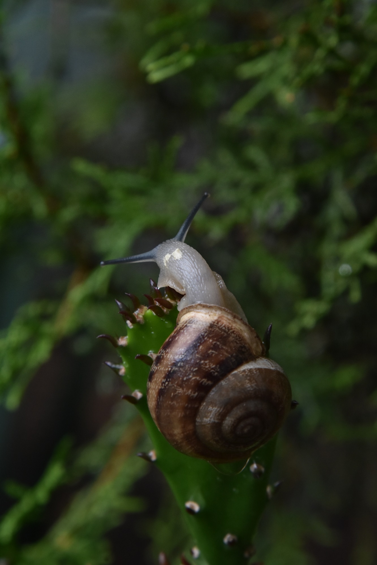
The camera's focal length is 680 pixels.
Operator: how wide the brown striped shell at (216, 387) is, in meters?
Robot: That'd be about 0.027 meters.
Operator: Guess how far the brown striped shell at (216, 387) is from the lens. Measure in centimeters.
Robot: The camera is 11.4 centimeters from the brown striped shell at (216, 387).
